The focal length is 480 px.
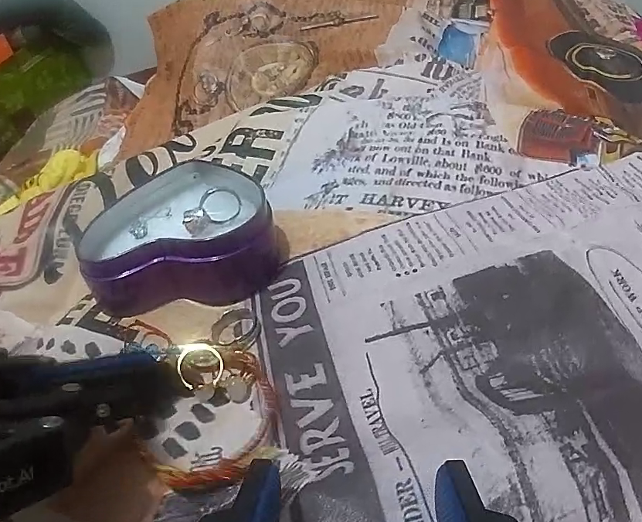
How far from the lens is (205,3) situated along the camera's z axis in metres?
0.631

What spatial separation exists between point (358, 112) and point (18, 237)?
29.3cm

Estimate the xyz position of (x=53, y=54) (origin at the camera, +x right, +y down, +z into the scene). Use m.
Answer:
(-0.962, -0.798, 1.432)

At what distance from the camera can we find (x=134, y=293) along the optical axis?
0.217m

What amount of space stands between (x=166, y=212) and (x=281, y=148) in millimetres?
102

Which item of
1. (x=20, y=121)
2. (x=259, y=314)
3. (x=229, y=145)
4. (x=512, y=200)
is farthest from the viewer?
(x=20, y=121)

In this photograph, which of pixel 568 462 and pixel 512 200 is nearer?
pixel 568 462

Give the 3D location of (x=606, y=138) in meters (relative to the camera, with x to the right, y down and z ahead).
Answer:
(0.188, -0.092, 0.275)

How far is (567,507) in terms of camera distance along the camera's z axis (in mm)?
105

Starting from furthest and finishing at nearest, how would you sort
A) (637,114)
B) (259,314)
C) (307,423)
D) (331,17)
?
1. (331,17)
2. (637,114)
3. (259,314)
4. (307,423)

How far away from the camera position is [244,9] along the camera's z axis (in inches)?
24.21

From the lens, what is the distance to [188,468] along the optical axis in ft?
0.477

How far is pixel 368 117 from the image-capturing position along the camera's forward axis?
1.060ft

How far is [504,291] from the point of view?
0.623 ft

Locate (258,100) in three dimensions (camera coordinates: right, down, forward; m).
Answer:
(-0.079, -0.204, 0.577)

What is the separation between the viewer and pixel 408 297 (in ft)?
0.650

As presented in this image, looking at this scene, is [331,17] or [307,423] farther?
[331,17]

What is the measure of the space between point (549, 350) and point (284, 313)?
11.0cm

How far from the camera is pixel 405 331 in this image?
18.4 cm

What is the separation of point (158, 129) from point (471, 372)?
23.09 inches

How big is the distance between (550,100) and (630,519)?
18.62 inches

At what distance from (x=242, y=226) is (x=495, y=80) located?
1.286 ft

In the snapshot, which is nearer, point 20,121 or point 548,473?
point 548,473
